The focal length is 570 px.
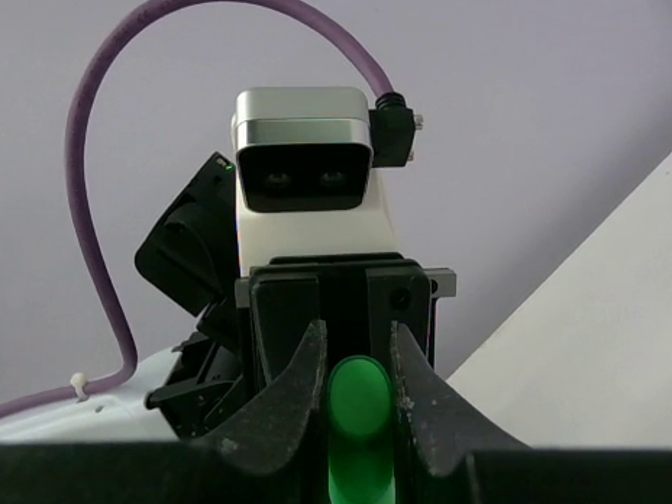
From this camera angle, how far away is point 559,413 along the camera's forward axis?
50.9 cm

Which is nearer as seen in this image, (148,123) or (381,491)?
(381,491)

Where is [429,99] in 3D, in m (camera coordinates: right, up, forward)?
(0.115, 0.187, 0.692)

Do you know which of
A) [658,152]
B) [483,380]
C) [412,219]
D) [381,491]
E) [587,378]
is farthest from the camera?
[658,152]

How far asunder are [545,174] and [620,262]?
19.2 cm

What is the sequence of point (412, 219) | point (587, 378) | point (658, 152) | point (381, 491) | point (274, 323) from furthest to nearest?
1. point (658, 152)
2. point (412, 219)
3. point (587, 378)
4. point (274, 323)
5. point (381, 491)

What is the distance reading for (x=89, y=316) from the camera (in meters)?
0.661

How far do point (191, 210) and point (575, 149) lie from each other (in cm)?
63.9

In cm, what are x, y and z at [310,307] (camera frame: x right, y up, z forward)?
(-0.8, -1.8, 18.1)

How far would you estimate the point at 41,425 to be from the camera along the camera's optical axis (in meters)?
0.324

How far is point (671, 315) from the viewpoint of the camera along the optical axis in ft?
1.629

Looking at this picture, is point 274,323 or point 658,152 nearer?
point 274,323

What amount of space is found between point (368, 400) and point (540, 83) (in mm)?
710

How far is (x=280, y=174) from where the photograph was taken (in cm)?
18.9

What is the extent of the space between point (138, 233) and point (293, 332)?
52.6 centimetres

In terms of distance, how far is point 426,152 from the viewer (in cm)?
70.3

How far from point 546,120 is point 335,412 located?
28.15 inches

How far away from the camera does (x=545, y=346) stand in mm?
587

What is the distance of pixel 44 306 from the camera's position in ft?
2.145

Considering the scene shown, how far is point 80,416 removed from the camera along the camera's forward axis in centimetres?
31.5

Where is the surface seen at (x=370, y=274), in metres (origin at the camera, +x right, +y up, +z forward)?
(0.011, -0.007, 0.183)

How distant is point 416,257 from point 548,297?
0.170 m

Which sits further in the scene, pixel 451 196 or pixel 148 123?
pixel 451 196
